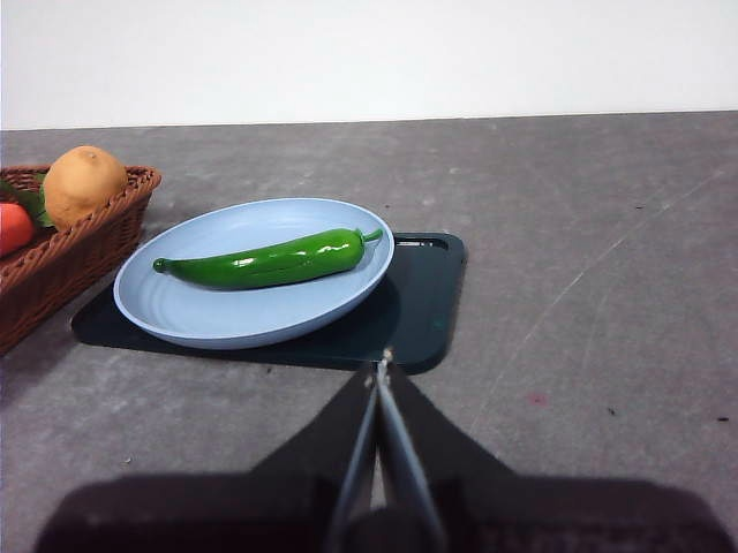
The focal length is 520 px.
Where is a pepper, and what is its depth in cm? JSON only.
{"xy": [268, 259], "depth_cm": 37.1}
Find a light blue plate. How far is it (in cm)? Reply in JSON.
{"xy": [197, 317], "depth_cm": 36.1}
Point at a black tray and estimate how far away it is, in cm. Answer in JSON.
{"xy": [427, 312], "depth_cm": 35.0}
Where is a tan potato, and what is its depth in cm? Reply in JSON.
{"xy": [81, 183], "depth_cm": 40.3}
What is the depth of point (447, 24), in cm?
65.6
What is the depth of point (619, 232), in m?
0.423
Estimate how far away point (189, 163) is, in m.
0.662
